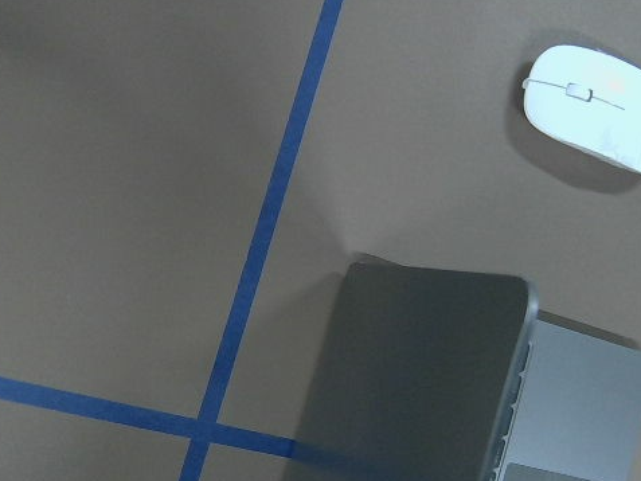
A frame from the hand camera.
Along the viewing direction, how far away is point (597, 344)? Tell me briefly.
Answer:
From the lens, point (597, 344) is about 38.1 cm away.
Is point (141, 12) in front of point (445, 148), as seen from the camera? True or false?
Answer:
true
Find the distance between point (196, 194) and the camera. Tell me briefly.
Answer:
Point (196, 194) has a depth from the camera of 31.8 cm.
So is point (441, 8) further from the camera than 80 cm, would you say? True or false?
Answer:
false
Estimate the distance from the camera to point (301, 196). Tell me briefly.
Answer:
Measured from the camera, point (301, 196) is 33.4 cm away.
Let me know the depth of point (512, 183). Answer in a sentence.
Answer:
From the viewpoint of this photo, point (512, 183) is 37.3 cm away.
